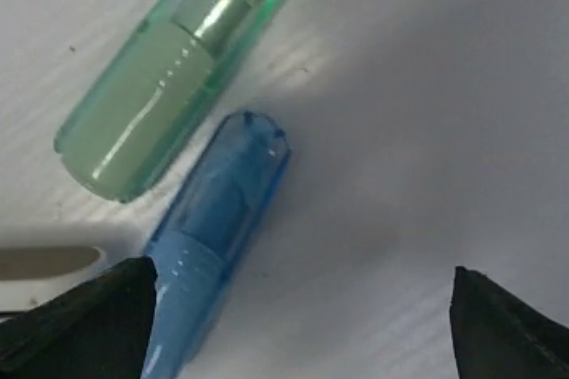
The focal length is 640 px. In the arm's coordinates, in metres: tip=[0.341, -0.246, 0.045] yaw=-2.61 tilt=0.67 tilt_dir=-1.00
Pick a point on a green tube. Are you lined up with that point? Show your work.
Green tube: pixel (132, 123)
Spot straight below the gripper: (307, 245)
Error right in the picture ≈ -0.043 m
Error up in the picture ≈ 0.035 m
Picture right, in the arm's axes = (cos(yaw), sin(yaw)) = (cos(-2.61), sin(-2.61)) = (-0.862, -0.507)
Picture up, in the arm's axes = (-sin(yaw), cos(yaw)) = (0.507, -0.862)
Move = error right × picture right + error up × picture up = -0.043 × (-0.862, -0.507) + 0.035 × (0.507, -0.862) = (0.055, -0.008) m
Goal = tip + move = (0.341, -0.246) + (0.055, -0.008) = (0.396, -0.254) m
Length of the move = √(0.055² + (-0.008)²) = 0.056 m
Lined up (within 0.02 m)? 0.056 ≥ 0.02, so no
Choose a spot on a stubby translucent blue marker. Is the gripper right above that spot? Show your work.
Stubby translucent blue marker: pixel (197, 247)
Spot straight below the gripper: (307, 245)
Error right in the picture ≈ -0.028 m
Error up in the picture ≈ 0.003 m
Picture right, in the arm's axes = (cos(yaw), sin(yaw)) = (cos(-2.61), sin(-2.61)) = (-0.862, -0.507)
Picture up, in the arm's axes = (-sin(yaw), cos(yaw)) = (0.507, -0.862)
Move = error right × picture right + error up × picture up = -0.028 × (-0.862, -0.507) + 0.003 × (0.507, -0.862) = (0.026, 0.012) m
Goal = tip + move = (0.341, -0.246) + (0.026, 0.012) = (0.367, -0.234) m
Length of the move = √(0.026² + 0.012²) = 0.029 m
Lined up (within 0.02 m)? 0.029 ≥ 0.02, so no
